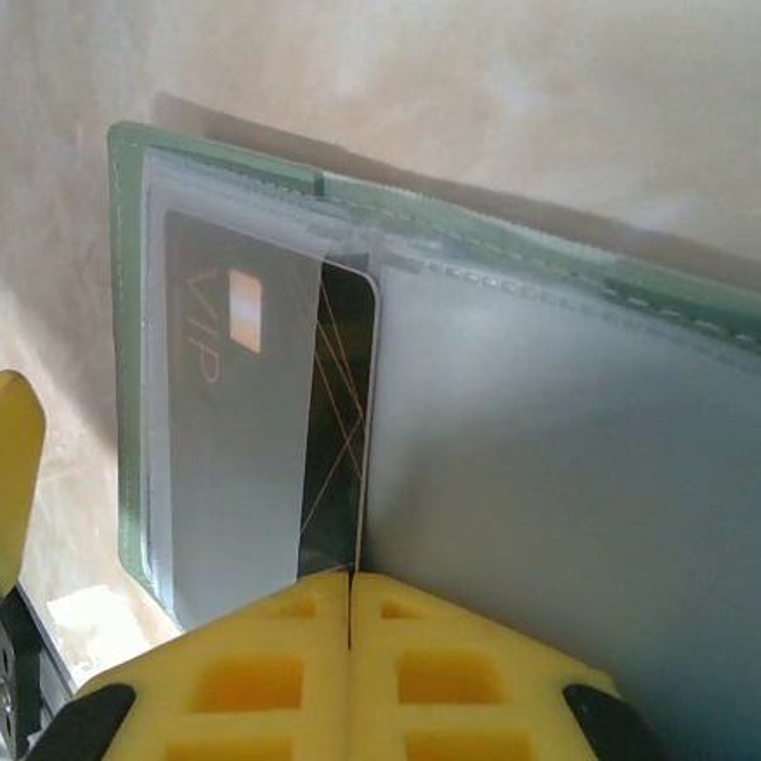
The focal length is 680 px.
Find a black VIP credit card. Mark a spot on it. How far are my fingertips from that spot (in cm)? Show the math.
Where the fingertips would meet: pixel (353, 610), depth ≈ 9.3 cm
Black VIP credit card: pixel (269, 380), depth ≈ 11.3 cm
Ahead = object depth − fingertip depth = 11.3 − 9.3 = 2.0 cm
Right of the fingertips ≈ -1.4 cm
Down from the fingertips ≈ -3.1 cm
Distance = √(ahead² + right² + down²) = √(2.0² + (-1.4)² + (-3.1)²) = 3.9 cm
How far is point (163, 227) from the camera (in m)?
0.133
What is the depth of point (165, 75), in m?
0.131
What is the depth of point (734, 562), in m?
0.064
